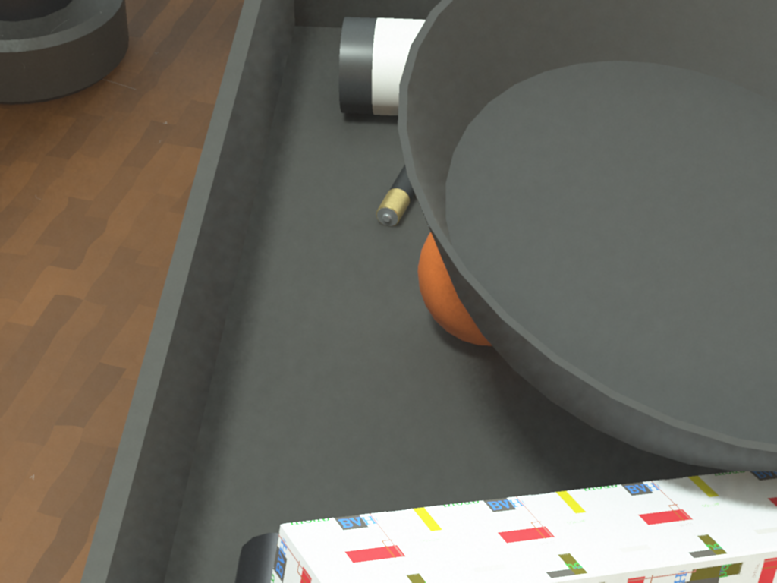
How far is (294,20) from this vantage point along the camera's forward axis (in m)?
0.935

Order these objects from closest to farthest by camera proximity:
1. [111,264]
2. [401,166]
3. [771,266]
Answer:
[771,266] → [111,264] → [401,166]

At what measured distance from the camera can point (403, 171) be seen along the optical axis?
82.3 cm

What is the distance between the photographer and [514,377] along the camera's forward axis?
73.2cm

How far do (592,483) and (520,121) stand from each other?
0.448 ft

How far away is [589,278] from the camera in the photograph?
0.662m

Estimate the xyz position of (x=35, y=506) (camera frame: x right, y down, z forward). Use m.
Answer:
(-0.127, 0.078, 0.681)

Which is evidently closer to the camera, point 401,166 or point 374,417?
point 374,417

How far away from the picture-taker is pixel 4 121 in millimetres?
878

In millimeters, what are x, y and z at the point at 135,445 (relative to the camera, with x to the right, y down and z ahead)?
(-80, 49, 597)

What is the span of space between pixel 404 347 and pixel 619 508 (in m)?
0.173

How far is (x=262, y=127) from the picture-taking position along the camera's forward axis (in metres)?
0.841

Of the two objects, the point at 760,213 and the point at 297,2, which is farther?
the point at 297,2

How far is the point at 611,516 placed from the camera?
23.15 inches

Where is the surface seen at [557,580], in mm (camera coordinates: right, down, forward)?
(49, 84, 551)

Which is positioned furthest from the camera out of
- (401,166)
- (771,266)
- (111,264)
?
(401,166)

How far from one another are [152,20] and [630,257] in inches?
14.41

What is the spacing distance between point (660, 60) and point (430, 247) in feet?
0.388

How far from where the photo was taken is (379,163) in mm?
846

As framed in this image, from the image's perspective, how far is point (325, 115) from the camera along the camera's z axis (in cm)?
87.7

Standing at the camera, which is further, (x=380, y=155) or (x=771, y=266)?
(x=380, y=155)

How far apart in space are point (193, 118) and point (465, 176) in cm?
23.6

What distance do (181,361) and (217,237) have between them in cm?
8.0
